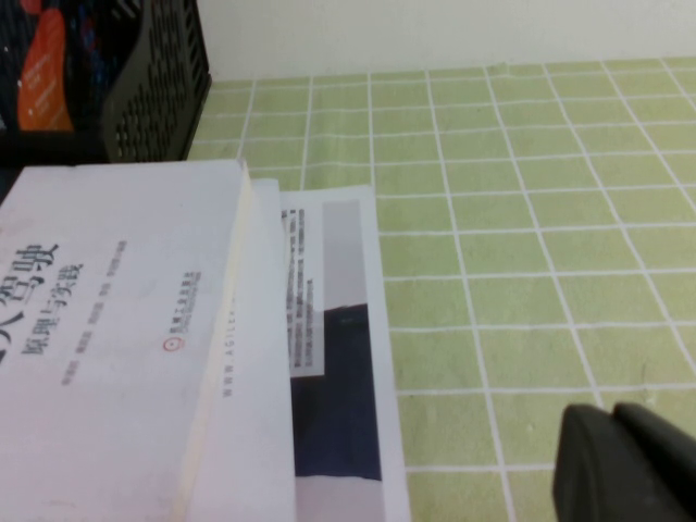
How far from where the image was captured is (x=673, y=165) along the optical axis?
43.4 cm

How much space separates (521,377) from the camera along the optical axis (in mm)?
307

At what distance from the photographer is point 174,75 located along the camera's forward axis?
17.69 inches

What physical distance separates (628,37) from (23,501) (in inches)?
21.54

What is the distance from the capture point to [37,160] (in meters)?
0.322

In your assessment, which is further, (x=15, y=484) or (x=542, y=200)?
(x=542, y=200)

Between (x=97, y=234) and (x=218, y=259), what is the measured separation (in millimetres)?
52

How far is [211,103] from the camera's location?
0.530 meters

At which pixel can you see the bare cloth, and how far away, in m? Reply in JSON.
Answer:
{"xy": [522, 218], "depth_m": 0.399}

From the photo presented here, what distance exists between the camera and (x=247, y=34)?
53.9cm

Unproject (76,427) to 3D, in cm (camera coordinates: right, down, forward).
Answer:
(-7.7, 4.7, 19.4)

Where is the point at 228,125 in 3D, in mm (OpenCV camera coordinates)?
(-85, -110, 503)

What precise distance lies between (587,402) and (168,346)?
188 mm

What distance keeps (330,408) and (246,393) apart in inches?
1.30

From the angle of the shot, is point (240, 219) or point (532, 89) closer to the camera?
point (240, 219)

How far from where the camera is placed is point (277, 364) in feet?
0.755

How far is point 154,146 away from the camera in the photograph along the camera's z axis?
400mm

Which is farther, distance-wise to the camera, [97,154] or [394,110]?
[394,110]
